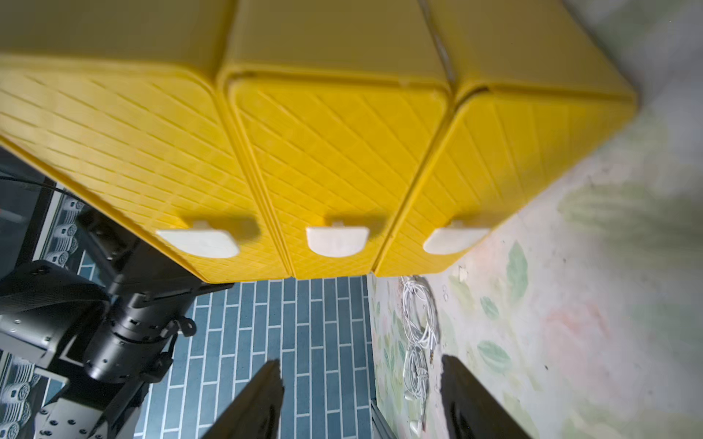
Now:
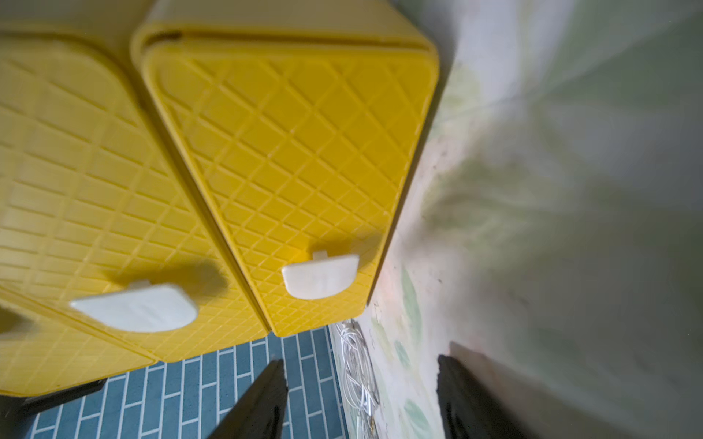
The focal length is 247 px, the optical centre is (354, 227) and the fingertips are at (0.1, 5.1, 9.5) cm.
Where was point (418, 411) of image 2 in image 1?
[498, 349]
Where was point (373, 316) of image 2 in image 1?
[453, 276]
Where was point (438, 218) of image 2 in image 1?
[579, 215]
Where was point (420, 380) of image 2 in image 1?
[509, 327]
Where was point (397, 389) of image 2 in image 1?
[471, 332]
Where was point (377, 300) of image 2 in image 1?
[465, 263]
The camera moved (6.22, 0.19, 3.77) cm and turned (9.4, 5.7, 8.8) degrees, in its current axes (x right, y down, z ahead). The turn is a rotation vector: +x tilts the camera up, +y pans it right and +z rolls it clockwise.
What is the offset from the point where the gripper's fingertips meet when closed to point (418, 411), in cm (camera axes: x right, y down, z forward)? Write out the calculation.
Same point in image 1: (498, 349)
Lens distortion: small
With the camera's turn undone = (498, 349) rotated by (-9.4, -5.7, -8.8) degrees = (498, 372)
Disparity in x = 498 - 418 = 80 px
Pixels from centre = 498 - 354 = 144 px
Depth = (focal length * move right - pixels from centre * move ahead) / disparity = (247 * 6.22 - 144 * 3.77) / 80 = (1536.34 - 542.88) / 80 = 993.46 / 80 = 12.4 cm
Right of the camera ~ 3.2 cm
Down from the camera ~ 8.6 cm
From the fingertips = (right, down, depth) - fingertips = (3.2, 8.6, 12.4) - (0.1, 5.1, 9.5) = (3.1, 3.5, 2.9) cm
Between the fingers? no
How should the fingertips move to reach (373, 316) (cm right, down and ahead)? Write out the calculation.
Same point in image 1: (453, 276)
Lens distortion: small
With the camera's turn undone = (453, 276) rotated by (-9.4, -5.7, -8.8) degrees = (438, 303)
Disparity in x = 438 - 373 = 65 px
Pixels from centre = 438 - 354 = 84 px
Depth = (focal length * move right - pixels from centre * move ahead) / disparity = (247 * 6.22 - 84 * 3.77) / 65 = (1536.34 - 316.68) / 65 = 1219.66 / 65 = 18.8 cm
Right of the camera ~ 1.4 cm
Down from the camera ~ 6.3 cm
From the fingertips = (right, down, depth) - fingertips = (1.4, 6.3, 18.8) - (0.1, 5.1, 9.5) = (1.3, 1.2, 9.3) cm
Between the fingers? no
